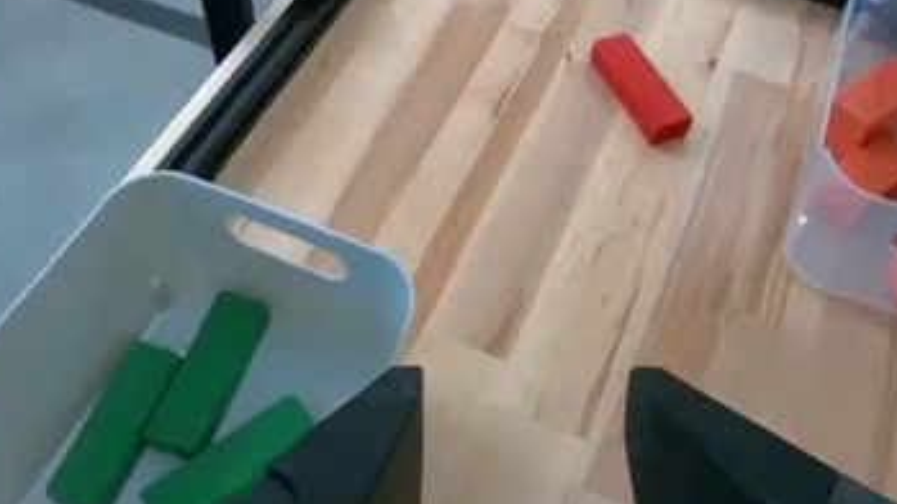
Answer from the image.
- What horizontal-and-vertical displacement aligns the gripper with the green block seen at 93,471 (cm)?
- 16.4 centimeters to the left, 14.3 centimeters down
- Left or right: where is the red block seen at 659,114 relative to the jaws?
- right
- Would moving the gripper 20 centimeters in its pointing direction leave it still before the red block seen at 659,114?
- yes
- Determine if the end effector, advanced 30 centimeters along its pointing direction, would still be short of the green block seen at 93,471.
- no
